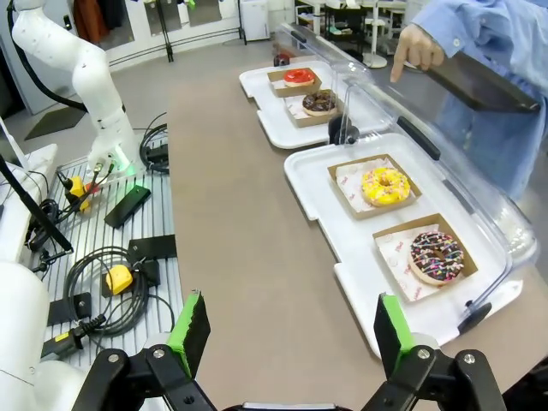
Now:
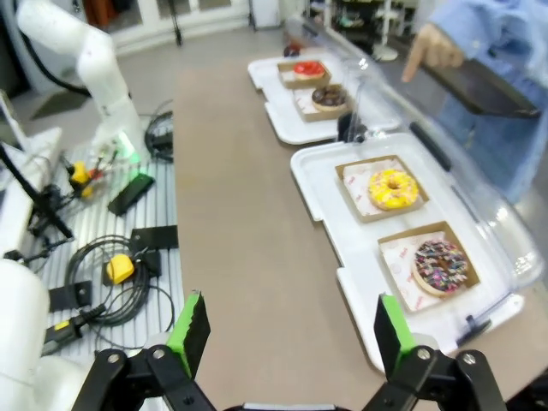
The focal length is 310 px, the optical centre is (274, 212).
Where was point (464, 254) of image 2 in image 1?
[460, 244]
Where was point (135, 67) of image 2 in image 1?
[128, 83]
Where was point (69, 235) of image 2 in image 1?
[68, 248]
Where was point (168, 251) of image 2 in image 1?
[166, 260]
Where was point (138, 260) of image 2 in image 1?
[136, 270]
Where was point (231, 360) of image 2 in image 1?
[233, 360]
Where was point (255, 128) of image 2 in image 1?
[248, 135]
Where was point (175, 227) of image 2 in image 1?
[172, 236]
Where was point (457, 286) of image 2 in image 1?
[454, 274]
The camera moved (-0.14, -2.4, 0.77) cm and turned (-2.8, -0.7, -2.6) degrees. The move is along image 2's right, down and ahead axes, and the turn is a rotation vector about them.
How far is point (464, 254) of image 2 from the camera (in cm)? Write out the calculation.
Match in image 1: (460, 244)
Lens distortion: too large to triangulate
Depth ≈ 43.5 cm
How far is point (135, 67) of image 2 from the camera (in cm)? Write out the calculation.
Match in image 1: (128, 83)
Lens distortion: too large to triangulate
Depth ≈ 314.7 cm
